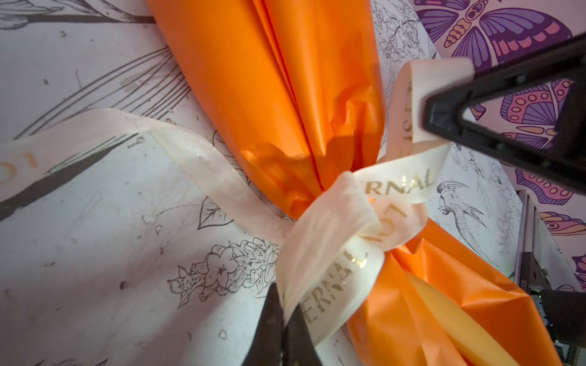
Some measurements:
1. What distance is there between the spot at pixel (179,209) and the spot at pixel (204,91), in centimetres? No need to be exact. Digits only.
6
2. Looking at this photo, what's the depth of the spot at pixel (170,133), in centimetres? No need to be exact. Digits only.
13
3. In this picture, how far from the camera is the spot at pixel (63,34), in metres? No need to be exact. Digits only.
0.11
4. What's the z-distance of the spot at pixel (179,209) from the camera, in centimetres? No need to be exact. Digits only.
12
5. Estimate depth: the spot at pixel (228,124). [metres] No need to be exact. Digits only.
0.11
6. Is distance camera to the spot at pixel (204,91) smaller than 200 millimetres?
Yes
